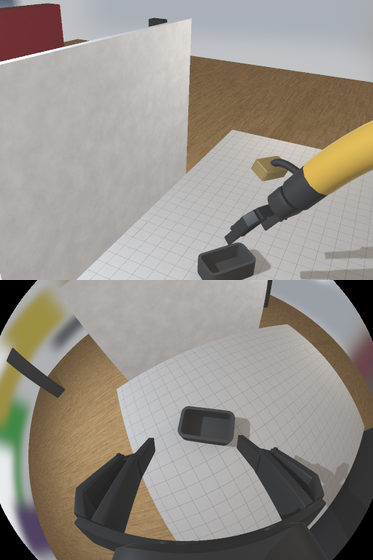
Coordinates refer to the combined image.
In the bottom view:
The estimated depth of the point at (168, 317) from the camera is 45 cm.
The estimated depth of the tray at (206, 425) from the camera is 32 cm.
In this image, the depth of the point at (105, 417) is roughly 117 cm.
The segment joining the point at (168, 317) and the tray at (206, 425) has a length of 52 cm.
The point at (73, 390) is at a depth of 151 cm.
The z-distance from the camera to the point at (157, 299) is 34 cm.
